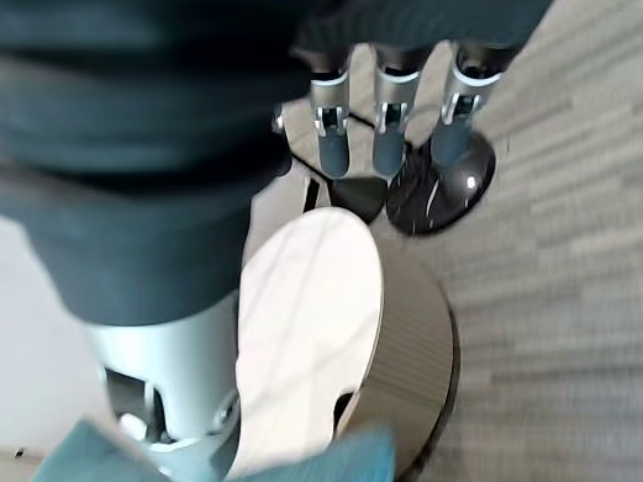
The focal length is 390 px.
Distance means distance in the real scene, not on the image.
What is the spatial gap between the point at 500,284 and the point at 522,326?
0.315 ft

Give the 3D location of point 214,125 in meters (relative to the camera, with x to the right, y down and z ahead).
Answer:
(-0.014, -0.015, 0.050)

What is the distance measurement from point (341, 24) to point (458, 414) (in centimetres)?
79.5

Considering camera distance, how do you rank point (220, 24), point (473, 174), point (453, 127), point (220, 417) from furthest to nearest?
point (473, 174)
point (453, 127)
point (220, 417)
point (220, 24)

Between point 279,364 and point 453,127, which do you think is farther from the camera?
point 279,364

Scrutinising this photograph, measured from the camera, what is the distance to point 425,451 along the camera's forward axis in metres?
0.74

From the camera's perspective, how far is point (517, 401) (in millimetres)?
673

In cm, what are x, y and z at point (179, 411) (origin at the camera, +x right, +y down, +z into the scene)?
(-3.2, 3.8, 8.6)

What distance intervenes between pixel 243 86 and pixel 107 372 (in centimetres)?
6.2

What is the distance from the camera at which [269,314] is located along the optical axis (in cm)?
82.8

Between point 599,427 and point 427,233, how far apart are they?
51.0cm

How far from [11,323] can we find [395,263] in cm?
79.0

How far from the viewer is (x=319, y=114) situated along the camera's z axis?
0.14 m

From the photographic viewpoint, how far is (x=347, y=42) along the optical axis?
0.07 metres

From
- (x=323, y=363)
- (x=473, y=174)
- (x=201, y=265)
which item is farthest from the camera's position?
(x=473, y=174)

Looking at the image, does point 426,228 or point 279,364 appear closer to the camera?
point 279,364

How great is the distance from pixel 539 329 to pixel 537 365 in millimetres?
64

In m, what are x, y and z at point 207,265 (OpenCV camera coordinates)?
(-0.020, 0.004, 0.067)

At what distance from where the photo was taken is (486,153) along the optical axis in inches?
36.86

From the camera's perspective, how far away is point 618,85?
800 mm

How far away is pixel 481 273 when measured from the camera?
0.82 meters

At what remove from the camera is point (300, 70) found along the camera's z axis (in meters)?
0.07

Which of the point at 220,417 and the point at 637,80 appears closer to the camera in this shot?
the point at 220,417
